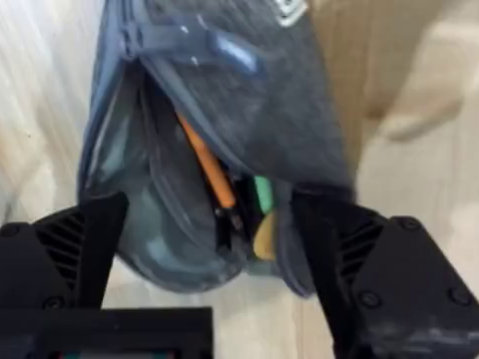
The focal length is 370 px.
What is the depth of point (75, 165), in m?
0.307
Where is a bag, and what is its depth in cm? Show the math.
Location: (215, 61)
Opposite edges: (84, 141), (342, 149)
Apparent size = √((342 - 84)² + (149 - 141)²) = 258 px
True size ≈ 13.1 cm
Depth = focal length × true size / apparent size = 370 × 13.1 / 258 = 18.8 cm
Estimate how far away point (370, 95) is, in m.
0.206
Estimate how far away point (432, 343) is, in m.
0.097
